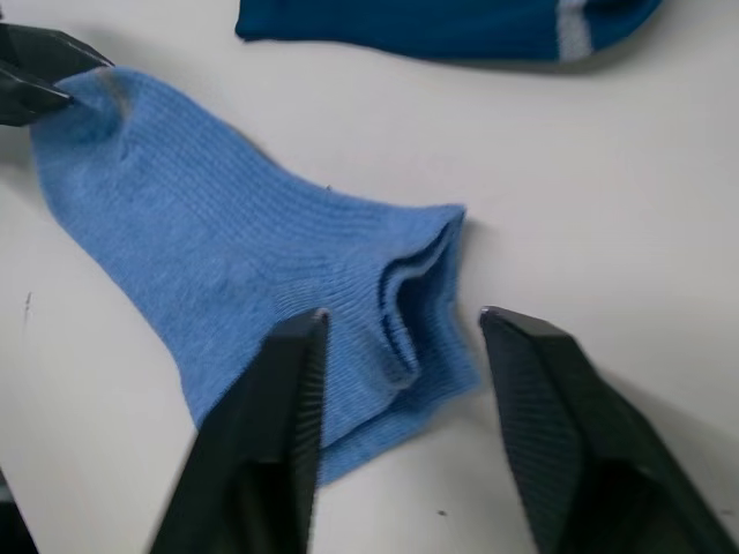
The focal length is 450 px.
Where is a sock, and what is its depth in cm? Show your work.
Pixel: (222, 245)
Edge pixels: (190, 408), (288, 173)
Size in pixels = sqrt((288 - 190)**2 + (408 - 173)**2) = 255 px
Physical size ~ 9.0 cm
Distance = focal length * physical size / size in pixels = 450 * 9.0 / 255 = 15.9 cm
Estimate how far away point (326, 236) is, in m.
0.148
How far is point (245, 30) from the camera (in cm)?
21.8
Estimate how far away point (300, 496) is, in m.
0.064
